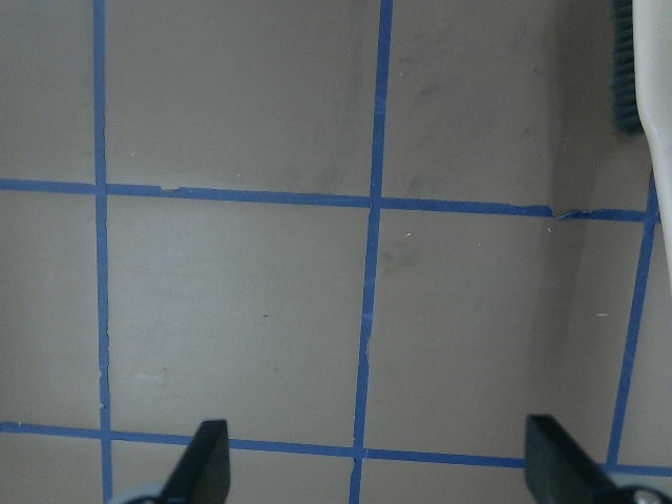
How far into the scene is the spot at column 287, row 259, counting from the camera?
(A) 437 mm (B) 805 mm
(A)
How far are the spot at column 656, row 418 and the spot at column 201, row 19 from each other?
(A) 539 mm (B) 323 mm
(A)
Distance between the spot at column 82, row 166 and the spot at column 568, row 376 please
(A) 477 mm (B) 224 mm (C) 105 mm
(A)
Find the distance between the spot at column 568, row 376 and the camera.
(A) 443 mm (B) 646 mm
(A)
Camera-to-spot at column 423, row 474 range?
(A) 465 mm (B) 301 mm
(A)
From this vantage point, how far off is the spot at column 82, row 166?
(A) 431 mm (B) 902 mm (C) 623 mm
(A)
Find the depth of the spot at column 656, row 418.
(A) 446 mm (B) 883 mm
(A)
